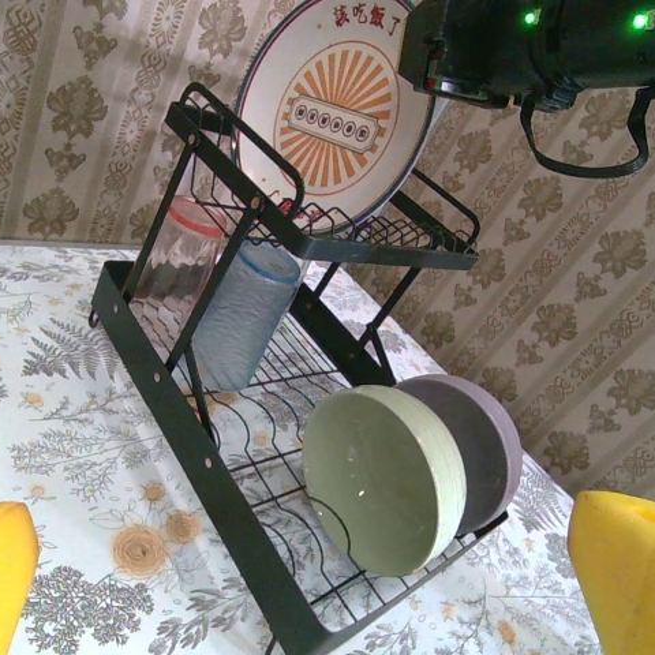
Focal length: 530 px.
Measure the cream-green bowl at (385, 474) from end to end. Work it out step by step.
Real span ≈ 14.3 cm
Endpoints: (356, 389), (415, 568)
Span in pixels = √((415 − 356)² + (568 − 389)²) = 188 px
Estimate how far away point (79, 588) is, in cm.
35.9
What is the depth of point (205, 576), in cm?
40.8
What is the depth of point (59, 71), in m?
0.551
